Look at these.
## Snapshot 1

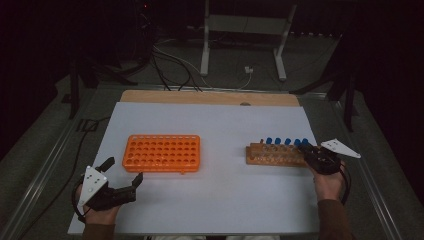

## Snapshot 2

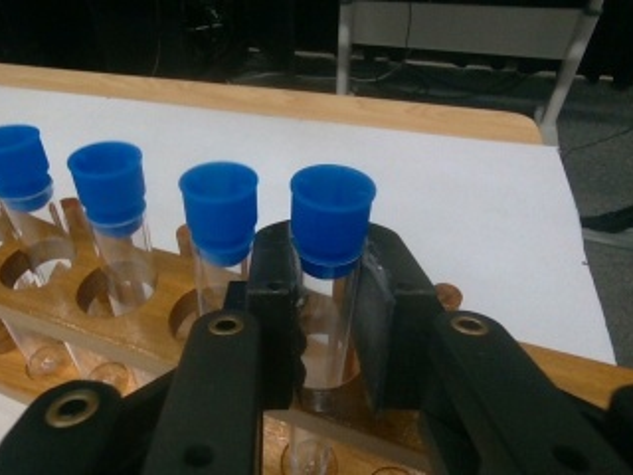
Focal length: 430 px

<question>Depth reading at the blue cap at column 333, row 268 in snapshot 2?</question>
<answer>About 7.3 cm.</answer>
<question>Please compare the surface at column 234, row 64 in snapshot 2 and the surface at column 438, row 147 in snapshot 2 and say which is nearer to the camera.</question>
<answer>The surface at column 438, row 147 in snapshot 2.</answer>
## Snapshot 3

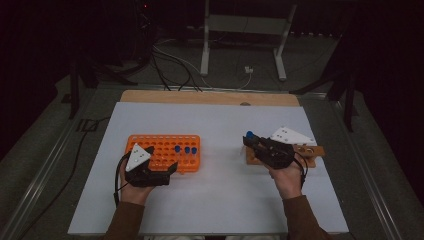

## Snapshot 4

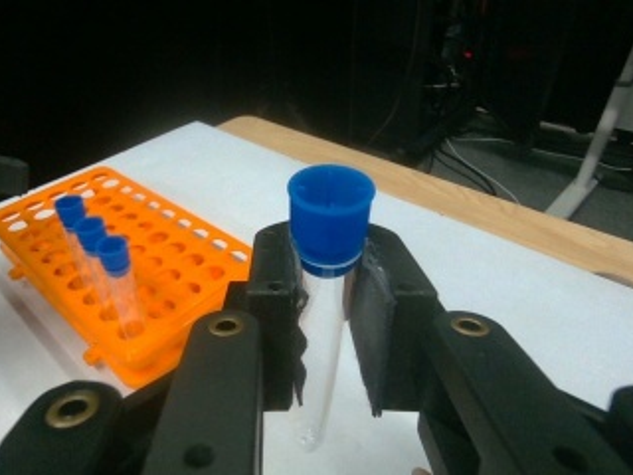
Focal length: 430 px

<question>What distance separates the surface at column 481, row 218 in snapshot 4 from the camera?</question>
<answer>About 46.7 cm.</answer>
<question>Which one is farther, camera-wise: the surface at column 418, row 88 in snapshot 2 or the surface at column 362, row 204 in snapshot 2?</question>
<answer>The surface at column 418, row 88 in snapshot 2.</answer>
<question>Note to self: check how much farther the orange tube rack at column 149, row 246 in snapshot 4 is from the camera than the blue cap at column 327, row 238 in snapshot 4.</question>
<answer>About 25.2 cm.</answer>
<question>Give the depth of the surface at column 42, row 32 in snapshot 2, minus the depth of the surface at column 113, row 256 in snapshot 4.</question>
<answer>111.2 cm.</answer>
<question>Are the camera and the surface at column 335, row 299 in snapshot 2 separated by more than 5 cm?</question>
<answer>Yes.</answer>
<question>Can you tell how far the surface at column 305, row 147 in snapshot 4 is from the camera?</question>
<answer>About 60.3 cm.</answer>
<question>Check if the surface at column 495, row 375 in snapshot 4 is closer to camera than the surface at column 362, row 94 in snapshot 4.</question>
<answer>Yes.</answer>
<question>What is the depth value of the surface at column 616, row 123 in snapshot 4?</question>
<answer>About 147.5 cm.</answer>
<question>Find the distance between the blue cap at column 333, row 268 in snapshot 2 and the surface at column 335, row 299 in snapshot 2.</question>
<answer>About 0.7 cm.</answer>
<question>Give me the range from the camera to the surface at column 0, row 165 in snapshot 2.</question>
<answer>About 9.9 cm.</answer>
